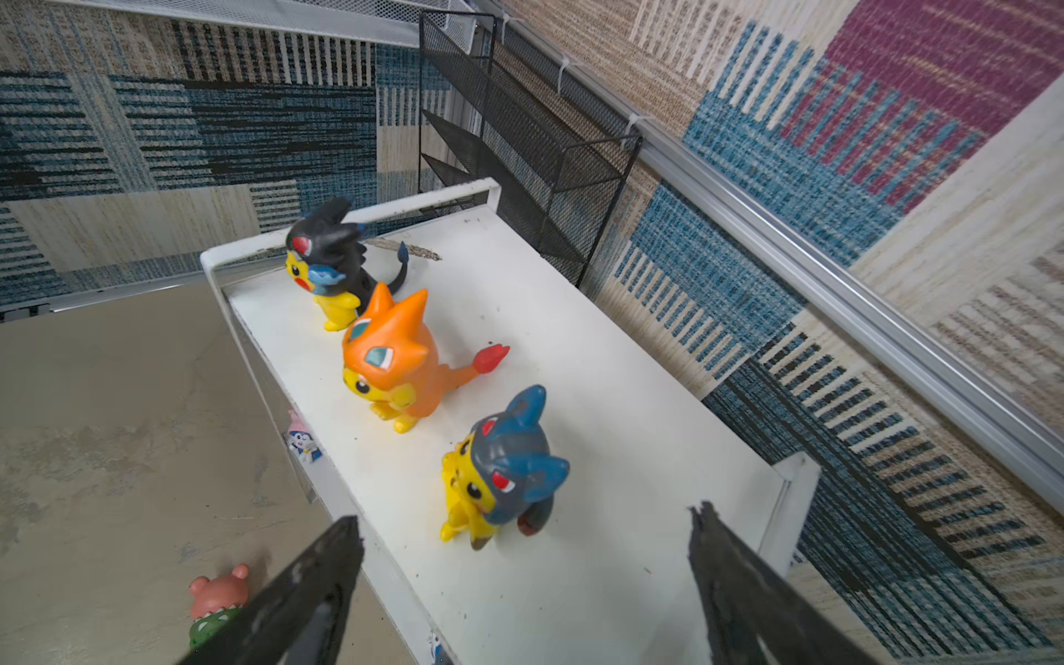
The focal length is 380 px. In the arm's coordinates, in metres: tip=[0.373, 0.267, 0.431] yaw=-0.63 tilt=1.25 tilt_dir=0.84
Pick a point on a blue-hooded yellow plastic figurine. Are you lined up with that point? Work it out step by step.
Blue-hooded yellow plastic figurine: at (504, 476)
Spot straight below the gripper: (463, 606)
Error right in the picture ≈ 0.001 m
Error up in the picture ≈ 0.026 m
Picture right, in the arm's axes = (cos(yaw), sin(yaw)) = (cos(-0.63), sin(-0.63)) = (0.808, -0.589)
Picture up, in the arm's axes = (-sin(yaw), cos(yaw)) = (0.589, 0.808)
Move = error right × picture right + error up × picture up = 0.001 × (0.808, -0.589) + 0.026 × (0.589, 0.808) = (0.016, 0.020) m
Goal = tip + move = (0.373, 0.267) + (0.016, 0.020) = (0.389, 0.287) m
Distance to move = √(0.016² + 0.020²) = 0.026 m
Lined up (within 0.02 m)? 0.026 ≥ 0.02, so no
